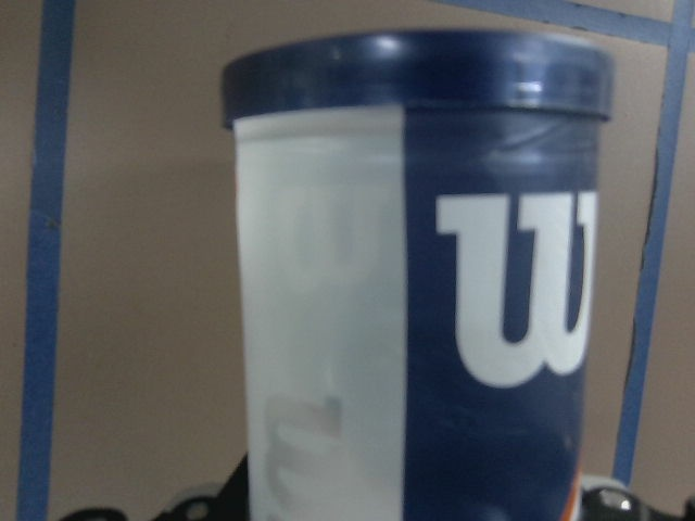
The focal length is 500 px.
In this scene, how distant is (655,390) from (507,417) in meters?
0.153

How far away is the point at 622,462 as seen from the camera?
9.02 inches

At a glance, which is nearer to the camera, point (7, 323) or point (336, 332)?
point (336, 332)

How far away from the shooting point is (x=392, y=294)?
0.336 feet

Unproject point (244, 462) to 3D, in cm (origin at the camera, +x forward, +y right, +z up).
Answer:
(13.0, -2.7, -5.2)

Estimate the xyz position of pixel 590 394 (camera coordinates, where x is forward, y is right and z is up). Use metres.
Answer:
(0.222, 0.107, -0.058)

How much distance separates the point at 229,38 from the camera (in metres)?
0.178

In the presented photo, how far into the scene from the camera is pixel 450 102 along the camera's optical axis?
0.319 ft

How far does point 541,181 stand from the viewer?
0.477ft

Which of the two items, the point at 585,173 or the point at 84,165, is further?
the point at 585,173

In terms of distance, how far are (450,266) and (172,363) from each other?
12.2cm

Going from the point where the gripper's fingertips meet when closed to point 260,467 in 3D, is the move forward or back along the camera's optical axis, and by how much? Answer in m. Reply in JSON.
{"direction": "back", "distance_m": 0.041}

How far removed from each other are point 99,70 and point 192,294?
0.083m

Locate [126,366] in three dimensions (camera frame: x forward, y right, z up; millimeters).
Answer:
(181, -80, -37)

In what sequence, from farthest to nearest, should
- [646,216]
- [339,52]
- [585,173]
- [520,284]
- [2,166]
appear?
1. [646,216]
2. [585,173]
3. [2,166]
4. [520,284]
5. [339,52]

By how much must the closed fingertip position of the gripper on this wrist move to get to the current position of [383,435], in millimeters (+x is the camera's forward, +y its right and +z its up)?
(-57, -5, 22)

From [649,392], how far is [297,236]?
7.94 inches

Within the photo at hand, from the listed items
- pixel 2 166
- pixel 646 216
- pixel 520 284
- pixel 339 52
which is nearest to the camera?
pixel 339 52

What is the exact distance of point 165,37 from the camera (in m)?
0.174

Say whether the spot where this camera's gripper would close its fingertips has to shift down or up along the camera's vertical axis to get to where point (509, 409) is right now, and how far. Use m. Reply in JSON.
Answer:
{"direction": "up", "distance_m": 0.023}

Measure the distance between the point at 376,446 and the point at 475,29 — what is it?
5.80 inches

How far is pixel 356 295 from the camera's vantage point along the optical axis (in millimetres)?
103

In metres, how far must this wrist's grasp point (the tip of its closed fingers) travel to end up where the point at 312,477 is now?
0.057

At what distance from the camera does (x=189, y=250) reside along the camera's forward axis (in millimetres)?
182

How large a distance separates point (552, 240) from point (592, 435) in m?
0.103

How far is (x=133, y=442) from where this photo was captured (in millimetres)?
184

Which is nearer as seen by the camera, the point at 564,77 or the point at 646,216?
the point at 564,77
